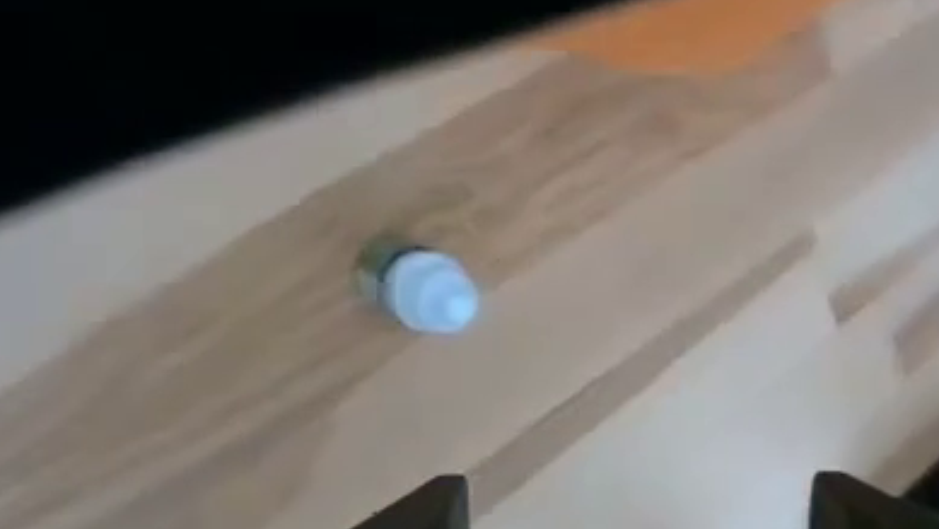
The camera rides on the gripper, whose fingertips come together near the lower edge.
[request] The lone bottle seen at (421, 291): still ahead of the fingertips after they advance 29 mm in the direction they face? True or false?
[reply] true
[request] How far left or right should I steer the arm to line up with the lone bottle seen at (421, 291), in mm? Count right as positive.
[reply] -44
